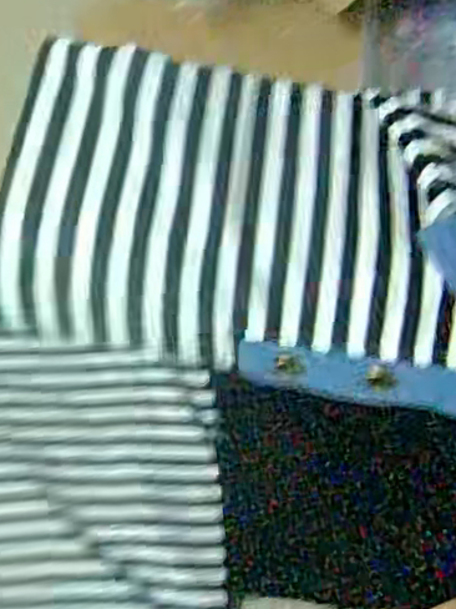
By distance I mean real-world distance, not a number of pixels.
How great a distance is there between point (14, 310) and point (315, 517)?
1.011ft

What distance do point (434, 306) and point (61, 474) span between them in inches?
14.59

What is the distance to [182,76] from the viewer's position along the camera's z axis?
1.125 feet

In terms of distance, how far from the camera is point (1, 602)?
0.584 metres

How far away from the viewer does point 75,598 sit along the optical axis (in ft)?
1.890

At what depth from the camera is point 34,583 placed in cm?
58.3

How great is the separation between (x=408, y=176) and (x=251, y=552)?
0.332m

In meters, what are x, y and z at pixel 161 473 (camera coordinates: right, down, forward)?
(-0.046, 0.119, 0.593)

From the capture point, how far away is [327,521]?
565 mm

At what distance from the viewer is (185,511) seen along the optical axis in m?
0.585

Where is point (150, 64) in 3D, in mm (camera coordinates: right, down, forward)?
(-32, -100, 340)

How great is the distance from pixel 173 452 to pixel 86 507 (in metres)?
0.070

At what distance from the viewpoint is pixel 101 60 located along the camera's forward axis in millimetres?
343

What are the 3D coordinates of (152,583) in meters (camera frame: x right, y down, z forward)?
(-0.050, 0.187, 0.571)

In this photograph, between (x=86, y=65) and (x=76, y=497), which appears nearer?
(x=86, y=65)

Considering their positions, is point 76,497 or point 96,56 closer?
point 96,56

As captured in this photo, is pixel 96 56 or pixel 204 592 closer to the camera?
pixel 96 56

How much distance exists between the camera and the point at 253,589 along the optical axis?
0.560m

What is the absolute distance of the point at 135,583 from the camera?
1.877 ft

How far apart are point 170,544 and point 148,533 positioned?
17mm

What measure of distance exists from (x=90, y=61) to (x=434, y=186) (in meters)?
0.152
